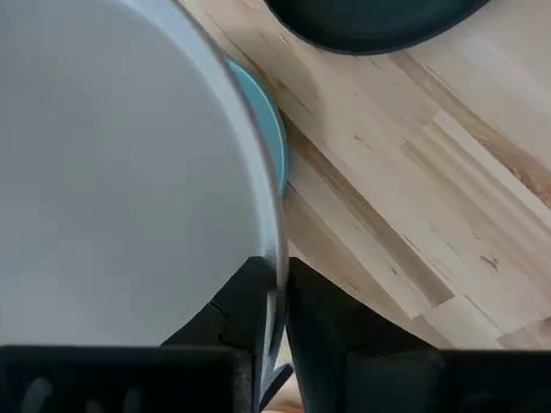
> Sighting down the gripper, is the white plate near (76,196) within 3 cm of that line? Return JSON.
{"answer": false}
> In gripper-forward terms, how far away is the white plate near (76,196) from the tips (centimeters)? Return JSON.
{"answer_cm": 3.4}
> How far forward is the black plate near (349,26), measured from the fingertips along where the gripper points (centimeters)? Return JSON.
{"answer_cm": 19.2}
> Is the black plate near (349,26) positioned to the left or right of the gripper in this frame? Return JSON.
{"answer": "right"}
